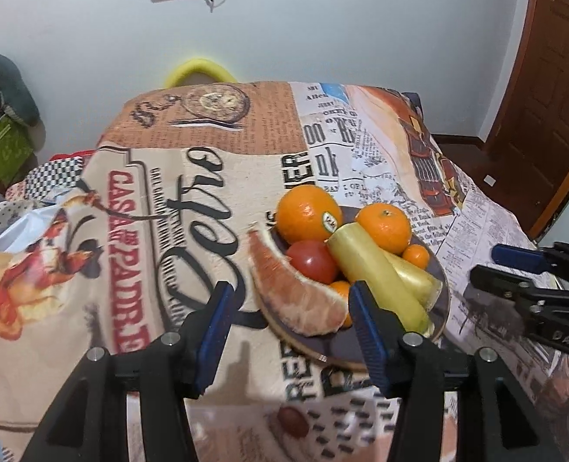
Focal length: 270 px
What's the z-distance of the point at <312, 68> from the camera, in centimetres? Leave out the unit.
112.0
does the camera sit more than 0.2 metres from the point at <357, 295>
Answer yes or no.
no
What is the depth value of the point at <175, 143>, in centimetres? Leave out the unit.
36.5
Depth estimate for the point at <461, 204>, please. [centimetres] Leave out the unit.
33.7
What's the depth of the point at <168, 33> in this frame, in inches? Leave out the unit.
32.7
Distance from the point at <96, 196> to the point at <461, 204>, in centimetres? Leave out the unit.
50.3
